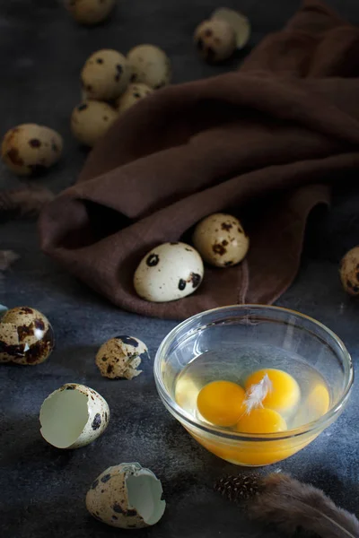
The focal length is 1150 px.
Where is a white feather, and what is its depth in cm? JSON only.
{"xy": [258, 394], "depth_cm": 46.8}
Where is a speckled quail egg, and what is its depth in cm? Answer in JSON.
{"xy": [126, 497], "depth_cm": 43.0}
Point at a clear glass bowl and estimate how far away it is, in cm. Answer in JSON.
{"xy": [240, 335], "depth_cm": 50.8}
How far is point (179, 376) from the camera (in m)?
0.489
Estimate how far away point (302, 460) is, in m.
0.467
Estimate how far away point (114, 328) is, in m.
0.559
